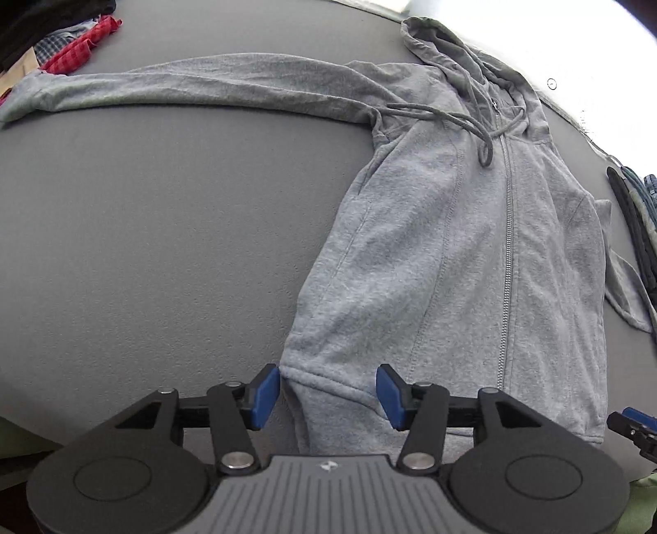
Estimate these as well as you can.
(1) Give a pixel on a dark grey table, and its distance along the optical axis in meters.
Solution: (164, 225), 0.181 m
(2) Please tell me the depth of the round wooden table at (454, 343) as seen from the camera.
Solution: Round wooden table not found.
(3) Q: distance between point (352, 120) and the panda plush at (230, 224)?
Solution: Not in frame.
(4) Locate a grey zip hoodie and estimate the distance from the camera (meters).
Solution: (444, 246), 0.189 m
(5) How far is point (304, 138) from me, looking through this camera?
Solution: 0.227 m.
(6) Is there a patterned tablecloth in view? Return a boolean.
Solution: False
